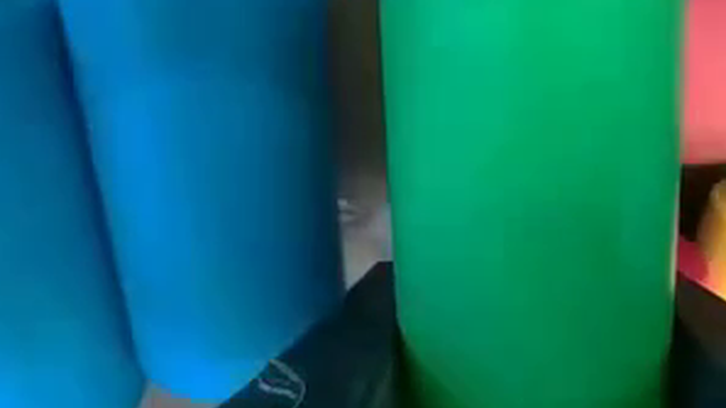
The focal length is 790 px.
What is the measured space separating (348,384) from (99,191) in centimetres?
4.8

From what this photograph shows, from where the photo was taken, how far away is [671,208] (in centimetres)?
7.8

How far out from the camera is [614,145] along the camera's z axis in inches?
2.74

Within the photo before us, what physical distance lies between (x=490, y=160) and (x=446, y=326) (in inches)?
0.71

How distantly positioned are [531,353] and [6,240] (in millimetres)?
63

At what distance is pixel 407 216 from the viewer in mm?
81

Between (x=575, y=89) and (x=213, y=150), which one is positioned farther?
(x=213, y=150)

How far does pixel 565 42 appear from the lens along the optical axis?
67 millimetres

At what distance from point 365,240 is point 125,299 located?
0.042m

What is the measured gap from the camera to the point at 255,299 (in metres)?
0.100

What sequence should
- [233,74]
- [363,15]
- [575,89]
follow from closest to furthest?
1. [575,89]
2. [233,74]
3. [363,15]

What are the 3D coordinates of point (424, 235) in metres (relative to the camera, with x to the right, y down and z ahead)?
(0.006, 0.003, 0.079)

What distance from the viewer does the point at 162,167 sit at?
9.2 centimetres

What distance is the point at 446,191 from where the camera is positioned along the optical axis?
0.075 meters

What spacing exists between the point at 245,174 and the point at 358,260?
45 millimetres

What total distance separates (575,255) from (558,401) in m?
0.015

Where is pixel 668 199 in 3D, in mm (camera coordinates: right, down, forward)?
(30, 0, 76)

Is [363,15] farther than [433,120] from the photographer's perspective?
Yes

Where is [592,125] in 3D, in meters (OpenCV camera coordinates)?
(0.021, -0.007, 0.069)

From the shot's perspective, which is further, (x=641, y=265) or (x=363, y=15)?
(x=363, y=15)

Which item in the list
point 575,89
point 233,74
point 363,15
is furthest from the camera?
point 363,15

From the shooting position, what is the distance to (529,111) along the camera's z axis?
6.9 centimetres

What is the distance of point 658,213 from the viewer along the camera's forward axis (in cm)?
7.5
